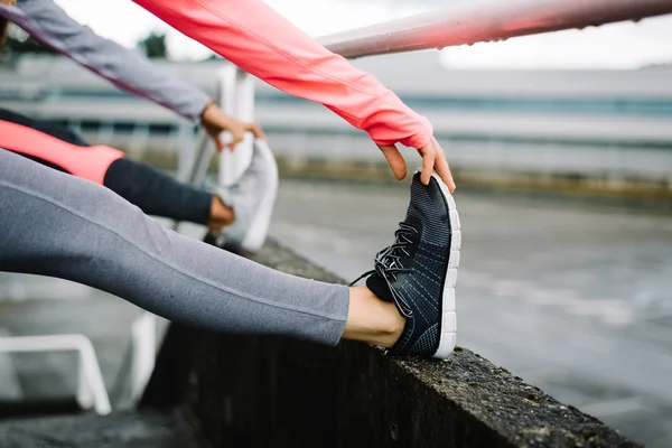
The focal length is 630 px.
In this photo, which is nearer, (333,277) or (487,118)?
(333,277)

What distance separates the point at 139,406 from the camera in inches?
95.6

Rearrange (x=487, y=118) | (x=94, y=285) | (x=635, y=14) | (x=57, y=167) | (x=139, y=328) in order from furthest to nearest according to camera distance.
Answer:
(x=487, y=118), (x=139, y=328), (x=57, y=167), (x=94, y=285), (x=635, y=14)

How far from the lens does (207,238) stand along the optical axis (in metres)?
2.26

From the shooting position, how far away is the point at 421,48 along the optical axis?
45.9 inches

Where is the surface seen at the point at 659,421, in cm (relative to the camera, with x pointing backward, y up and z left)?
(-240, -75, -123)

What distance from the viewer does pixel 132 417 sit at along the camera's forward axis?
192cm

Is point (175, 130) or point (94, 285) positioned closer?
point (94, 285)

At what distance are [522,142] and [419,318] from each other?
2389cm

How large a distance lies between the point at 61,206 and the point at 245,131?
4.00ft

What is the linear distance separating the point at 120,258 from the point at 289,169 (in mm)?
19889

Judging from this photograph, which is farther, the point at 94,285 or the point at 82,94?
the point at 82,94

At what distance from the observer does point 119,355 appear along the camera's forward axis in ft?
12.2

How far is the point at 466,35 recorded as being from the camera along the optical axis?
3.34 ft

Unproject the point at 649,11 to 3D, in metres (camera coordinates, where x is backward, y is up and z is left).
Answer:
(-0.75, 0.25, -0.37)

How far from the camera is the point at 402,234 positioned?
1.11 metres

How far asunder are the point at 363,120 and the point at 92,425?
135 centimetres

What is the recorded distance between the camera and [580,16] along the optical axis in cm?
82

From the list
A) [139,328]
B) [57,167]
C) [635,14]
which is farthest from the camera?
[139,328]

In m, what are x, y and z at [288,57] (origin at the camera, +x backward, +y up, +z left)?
(-0.98, 0.26, 0.07)

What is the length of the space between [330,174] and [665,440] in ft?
60.0

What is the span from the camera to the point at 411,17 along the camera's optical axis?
3.91 feet

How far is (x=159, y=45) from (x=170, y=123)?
779 inches
